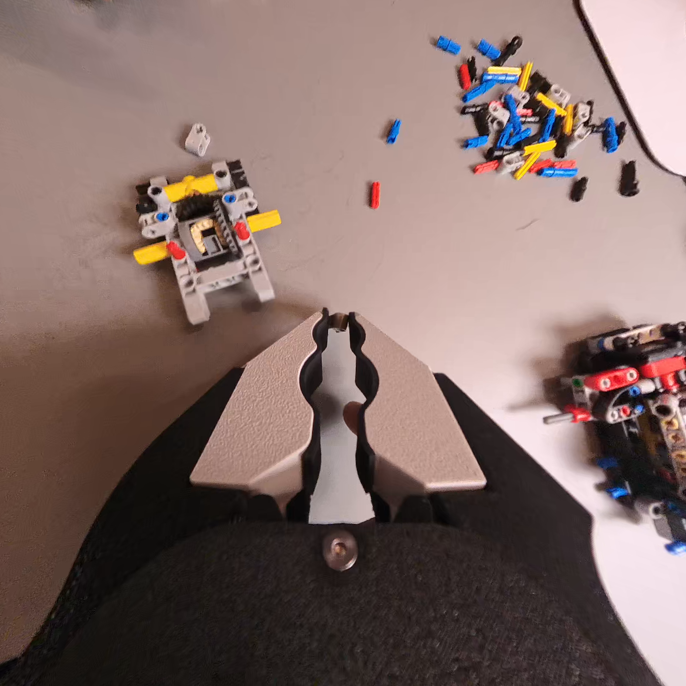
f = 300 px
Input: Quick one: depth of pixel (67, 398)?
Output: approximately 148 mm
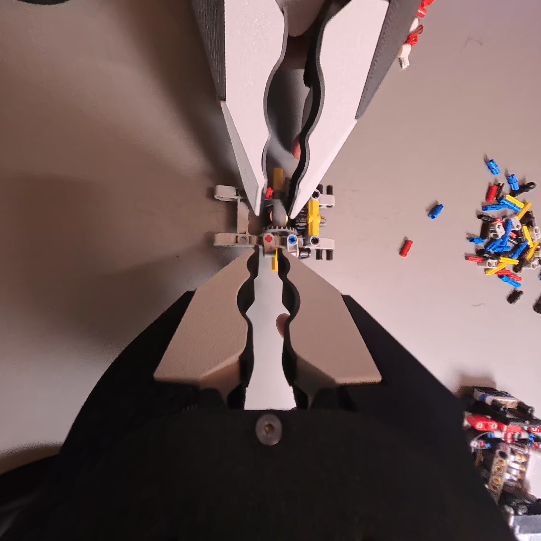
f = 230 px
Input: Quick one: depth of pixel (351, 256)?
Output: approximately 190 mm
